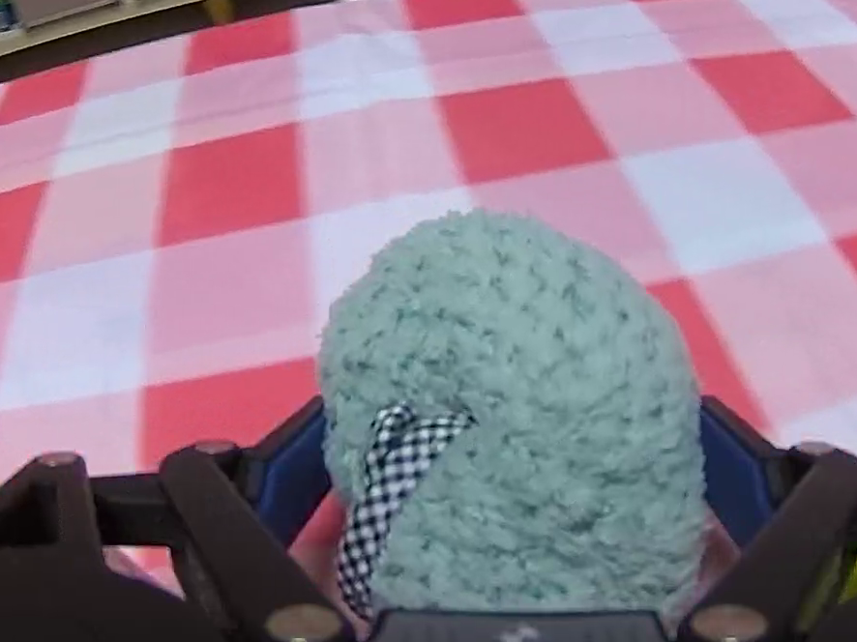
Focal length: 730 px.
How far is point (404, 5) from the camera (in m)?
0.304
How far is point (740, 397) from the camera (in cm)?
16.5
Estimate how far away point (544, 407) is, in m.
0.106
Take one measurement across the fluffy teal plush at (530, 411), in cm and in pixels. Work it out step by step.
Physical size ≈ 6.1 cm
Opposite edges: (326, 411), (697, 411)
Apparent size = 697 - 326 = 371 px
